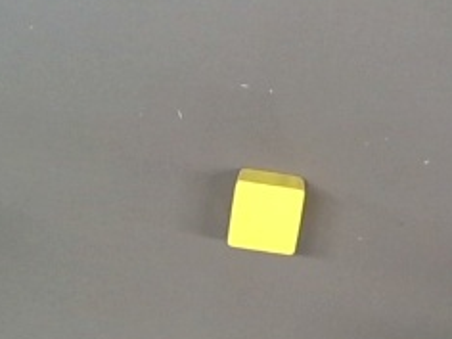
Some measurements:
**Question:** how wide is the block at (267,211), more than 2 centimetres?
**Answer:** Yes

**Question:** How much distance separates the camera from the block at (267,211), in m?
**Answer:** 0.530

